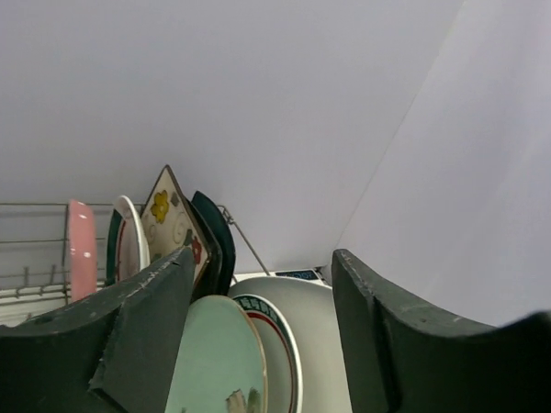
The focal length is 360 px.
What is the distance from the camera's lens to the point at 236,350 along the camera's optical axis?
14.70 inches

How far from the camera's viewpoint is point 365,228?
814 millimetres

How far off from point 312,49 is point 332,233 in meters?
0.434

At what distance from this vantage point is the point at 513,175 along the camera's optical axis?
0.570 metres

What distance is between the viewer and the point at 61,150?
48.3cm

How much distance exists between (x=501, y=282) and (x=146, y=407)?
2.060 feet

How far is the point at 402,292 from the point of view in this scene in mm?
94

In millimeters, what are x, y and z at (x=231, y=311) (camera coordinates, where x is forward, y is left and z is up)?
(389, 47, -114)

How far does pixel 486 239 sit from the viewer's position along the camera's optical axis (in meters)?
0.599

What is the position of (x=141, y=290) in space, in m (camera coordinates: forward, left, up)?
(0.096, 0.036, -0.023)

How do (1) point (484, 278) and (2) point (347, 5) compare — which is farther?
(1) point (484, 278)

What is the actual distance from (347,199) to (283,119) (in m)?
0.278

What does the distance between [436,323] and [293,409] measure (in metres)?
0.308

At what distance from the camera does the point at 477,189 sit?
615 millimetres

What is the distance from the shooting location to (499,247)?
1.910 feet

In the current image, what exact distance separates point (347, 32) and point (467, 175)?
319 mm

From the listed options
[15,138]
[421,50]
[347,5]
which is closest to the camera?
[15,138]

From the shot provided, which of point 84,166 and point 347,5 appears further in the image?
point 347,5

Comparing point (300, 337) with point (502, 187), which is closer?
point (300, 337)

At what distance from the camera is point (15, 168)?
1.538 ft

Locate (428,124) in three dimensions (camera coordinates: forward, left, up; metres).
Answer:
(0.695, -0.294, 0.158)

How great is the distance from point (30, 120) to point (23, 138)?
0.085 ft

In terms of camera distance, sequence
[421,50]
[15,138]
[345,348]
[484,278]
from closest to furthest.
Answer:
[345,348] < [15,138] < [484,278] < [421,50]
